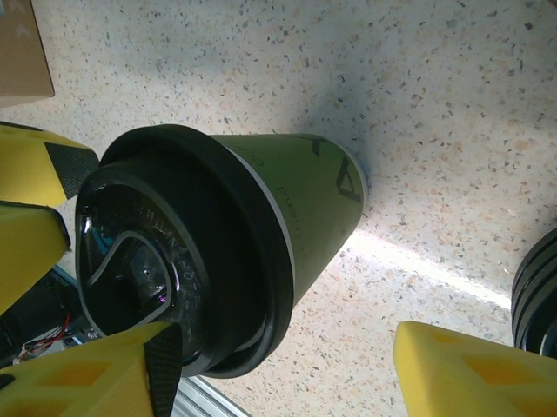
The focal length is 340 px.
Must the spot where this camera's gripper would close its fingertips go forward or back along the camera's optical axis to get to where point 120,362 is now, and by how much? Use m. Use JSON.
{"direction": "back", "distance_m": 0.025}

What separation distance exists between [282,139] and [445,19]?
0.086 m

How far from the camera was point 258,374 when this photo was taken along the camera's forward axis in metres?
0.284

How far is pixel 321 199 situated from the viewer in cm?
12.5

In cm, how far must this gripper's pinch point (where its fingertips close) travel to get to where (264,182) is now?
4.4

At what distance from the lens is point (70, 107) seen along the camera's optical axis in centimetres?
33.1

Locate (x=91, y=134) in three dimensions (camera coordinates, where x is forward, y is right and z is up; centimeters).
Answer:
(32.3, -18.0, 7.5)

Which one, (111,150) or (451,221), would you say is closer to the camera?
(111,150)

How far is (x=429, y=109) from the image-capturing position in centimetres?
15.6

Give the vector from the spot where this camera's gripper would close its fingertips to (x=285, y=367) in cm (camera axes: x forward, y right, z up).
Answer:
(16.8, 0.3, -8.5)

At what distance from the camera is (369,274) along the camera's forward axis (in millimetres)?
198

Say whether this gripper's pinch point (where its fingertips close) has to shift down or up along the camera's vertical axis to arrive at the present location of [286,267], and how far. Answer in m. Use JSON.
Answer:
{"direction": "up", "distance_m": 0.020}

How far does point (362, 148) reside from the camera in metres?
0.179

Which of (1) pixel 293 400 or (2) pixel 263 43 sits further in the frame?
(1) pixel 293 400

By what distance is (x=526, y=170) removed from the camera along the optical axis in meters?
0.142

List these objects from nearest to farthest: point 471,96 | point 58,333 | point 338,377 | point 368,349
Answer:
point 471,96, point 368,349, point 338,377, point 58,333

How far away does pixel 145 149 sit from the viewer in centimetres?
10.6

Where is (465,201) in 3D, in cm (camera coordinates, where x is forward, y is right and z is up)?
(15.8, 8.7, 0.5)

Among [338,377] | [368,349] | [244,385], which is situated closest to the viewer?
[368,349]

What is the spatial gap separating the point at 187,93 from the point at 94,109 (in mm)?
127

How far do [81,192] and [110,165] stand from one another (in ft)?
0.066

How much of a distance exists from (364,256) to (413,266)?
1.09 inches

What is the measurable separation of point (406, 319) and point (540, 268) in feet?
0.293

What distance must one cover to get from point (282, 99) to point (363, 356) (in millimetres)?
168

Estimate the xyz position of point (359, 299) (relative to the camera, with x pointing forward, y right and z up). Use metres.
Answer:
(0.206, 0.049, -0.053)

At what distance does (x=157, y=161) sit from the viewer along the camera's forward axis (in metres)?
0.097

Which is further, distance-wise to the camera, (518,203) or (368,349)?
(368,349)
